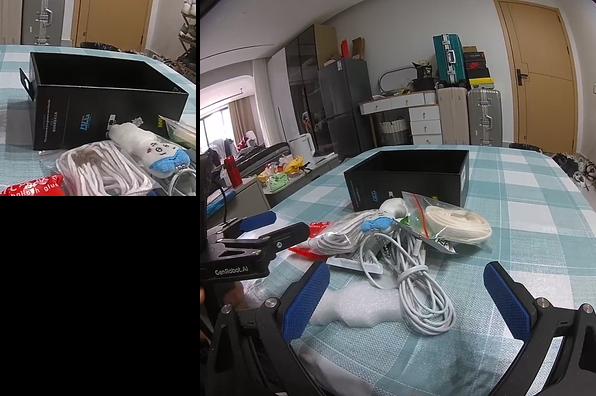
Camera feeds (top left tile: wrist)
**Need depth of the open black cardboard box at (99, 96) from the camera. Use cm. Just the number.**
22.4

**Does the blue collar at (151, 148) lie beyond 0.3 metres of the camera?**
No

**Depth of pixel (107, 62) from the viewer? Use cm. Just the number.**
33.9

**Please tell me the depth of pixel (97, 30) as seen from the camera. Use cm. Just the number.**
251.7

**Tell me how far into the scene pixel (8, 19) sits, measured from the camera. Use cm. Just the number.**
173.0

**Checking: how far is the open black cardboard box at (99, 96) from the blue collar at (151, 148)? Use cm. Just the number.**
7.2

